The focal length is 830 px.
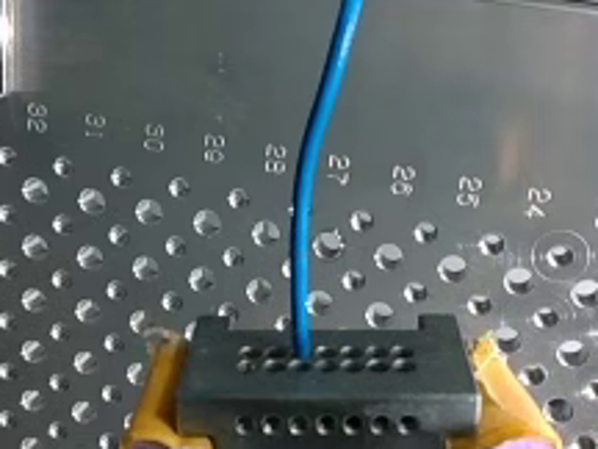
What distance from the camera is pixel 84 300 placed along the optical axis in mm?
289

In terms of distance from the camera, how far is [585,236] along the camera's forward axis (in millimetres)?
244

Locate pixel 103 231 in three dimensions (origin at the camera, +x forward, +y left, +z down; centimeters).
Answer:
(27.9, 6.5, 0.2)

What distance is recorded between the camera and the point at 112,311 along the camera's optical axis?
0.942ft

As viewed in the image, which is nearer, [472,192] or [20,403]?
[472,192]

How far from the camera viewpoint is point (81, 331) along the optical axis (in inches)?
11.50

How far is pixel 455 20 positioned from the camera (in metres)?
0.235

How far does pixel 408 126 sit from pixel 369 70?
0.065ft

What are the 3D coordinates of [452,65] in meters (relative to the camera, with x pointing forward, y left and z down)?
(0.239, -0.044, -0.045)

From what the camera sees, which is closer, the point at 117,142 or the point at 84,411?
the point at 117,142

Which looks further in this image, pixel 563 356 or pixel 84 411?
pixel 84 411

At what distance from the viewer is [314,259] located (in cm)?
26.5

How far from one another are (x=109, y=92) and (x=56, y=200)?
42 mm

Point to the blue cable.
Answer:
(300, 286)

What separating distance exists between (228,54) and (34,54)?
6.4cm

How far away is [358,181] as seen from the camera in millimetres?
255

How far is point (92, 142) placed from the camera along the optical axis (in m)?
0.271

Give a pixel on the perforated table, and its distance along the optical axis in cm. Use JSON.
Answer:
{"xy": [65, 356], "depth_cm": 29.7}

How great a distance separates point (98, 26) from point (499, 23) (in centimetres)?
12.0
